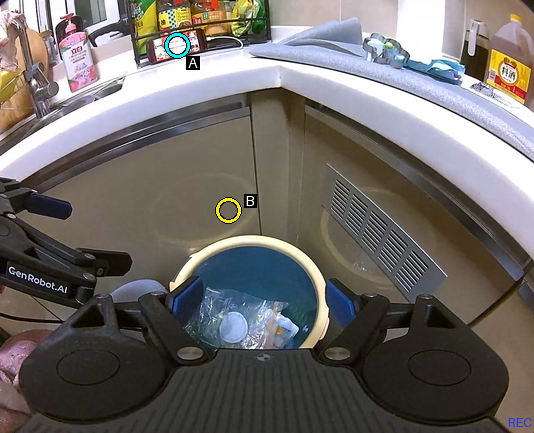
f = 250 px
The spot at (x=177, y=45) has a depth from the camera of 529 millimetres.
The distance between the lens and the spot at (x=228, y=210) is 478 millimetres.
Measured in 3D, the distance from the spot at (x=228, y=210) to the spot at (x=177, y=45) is 494 millimetres.
